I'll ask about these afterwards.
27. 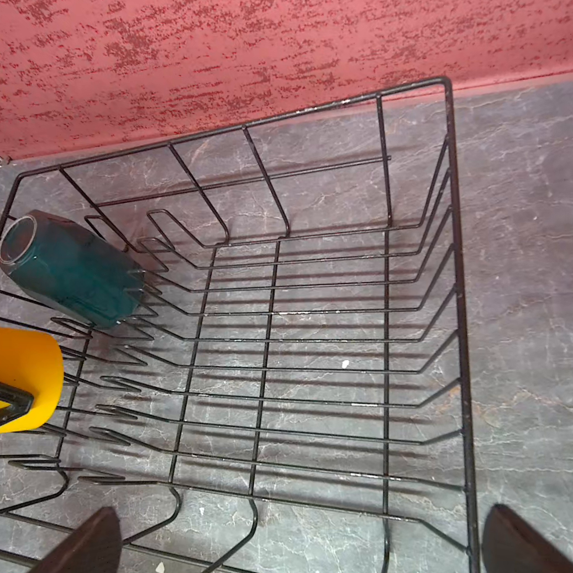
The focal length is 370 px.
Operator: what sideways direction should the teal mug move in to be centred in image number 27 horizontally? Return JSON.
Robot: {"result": "right"}
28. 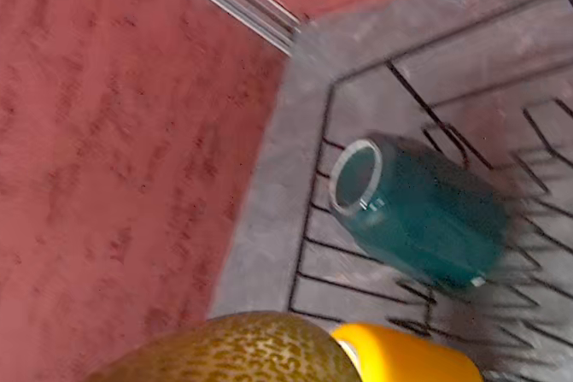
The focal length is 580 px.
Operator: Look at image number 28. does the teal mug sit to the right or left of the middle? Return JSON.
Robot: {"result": "right"}
